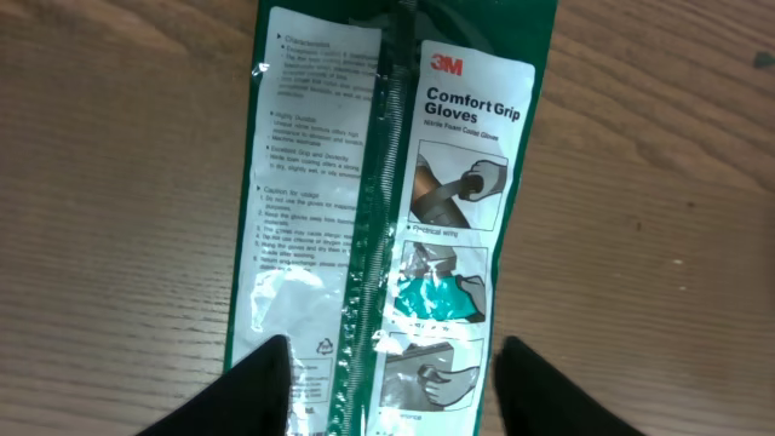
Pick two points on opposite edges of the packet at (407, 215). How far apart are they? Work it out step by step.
Actual size ≈ 13.1 cm
Edge pixels: (242, 200), (505, 225)
Size in pixels = √((505 - 242)² + (225 - 200)²) = 264 px
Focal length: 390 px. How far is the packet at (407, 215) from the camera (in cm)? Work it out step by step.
Distance = focal length × actual size / size in pixels = 390 × 13.1 / 264 = 19.4 cm
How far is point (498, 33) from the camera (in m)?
0.191
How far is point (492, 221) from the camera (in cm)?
20.3
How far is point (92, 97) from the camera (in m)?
0.170
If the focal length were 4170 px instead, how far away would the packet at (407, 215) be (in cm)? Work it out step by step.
Distance = focal length × actual size / size in pixels = 4170 × 13.1 / 264 = 206.9 cm
